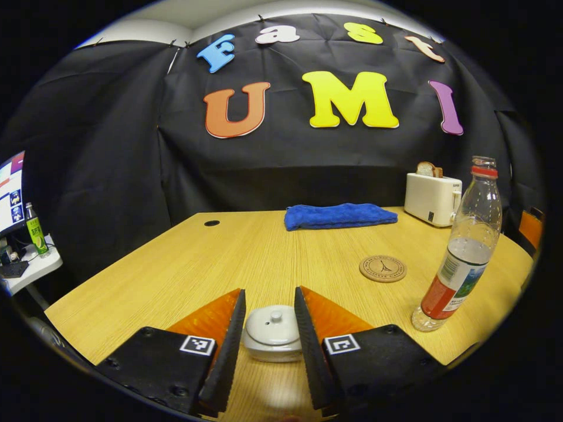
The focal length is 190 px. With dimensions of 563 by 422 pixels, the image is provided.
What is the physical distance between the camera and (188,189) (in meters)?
0.764

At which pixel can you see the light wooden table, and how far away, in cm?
[180,275], 26.6 cm

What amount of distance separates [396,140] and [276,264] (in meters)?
0.607

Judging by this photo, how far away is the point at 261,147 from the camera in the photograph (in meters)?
0.642

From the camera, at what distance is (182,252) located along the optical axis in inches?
13.89

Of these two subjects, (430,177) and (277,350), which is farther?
(430,177)

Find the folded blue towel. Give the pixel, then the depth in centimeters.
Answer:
(339, 215), 49.8 centimeters

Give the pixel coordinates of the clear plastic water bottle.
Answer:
(460,258)

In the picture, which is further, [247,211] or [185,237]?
[247,211]

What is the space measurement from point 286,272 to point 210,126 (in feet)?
2.358

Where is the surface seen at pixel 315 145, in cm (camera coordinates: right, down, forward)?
(11.8, -25.5, 59.7)

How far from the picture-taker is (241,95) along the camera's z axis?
627mm

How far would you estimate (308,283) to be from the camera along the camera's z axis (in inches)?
9.81

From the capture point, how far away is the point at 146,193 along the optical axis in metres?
0.659

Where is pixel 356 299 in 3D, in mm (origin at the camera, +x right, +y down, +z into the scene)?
(99, 129, 201)

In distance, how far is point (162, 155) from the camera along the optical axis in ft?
2.340

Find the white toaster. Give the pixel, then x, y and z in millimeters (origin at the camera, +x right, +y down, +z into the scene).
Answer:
(432, 199), at (426, -38, 395)

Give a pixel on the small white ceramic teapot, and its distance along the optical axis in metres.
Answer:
(272,333), 0.101 metres

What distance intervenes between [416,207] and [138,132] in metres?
1.143

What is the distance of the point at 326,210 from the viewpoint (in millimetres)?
550

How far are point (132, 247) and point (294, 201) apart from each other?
71.3cm

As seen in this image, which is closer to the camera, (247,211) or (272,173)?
(272,173)

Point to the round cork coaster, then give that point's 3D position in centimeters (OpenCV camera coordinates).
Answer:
(383, 268), at (16.8, 10.6, 25.9)
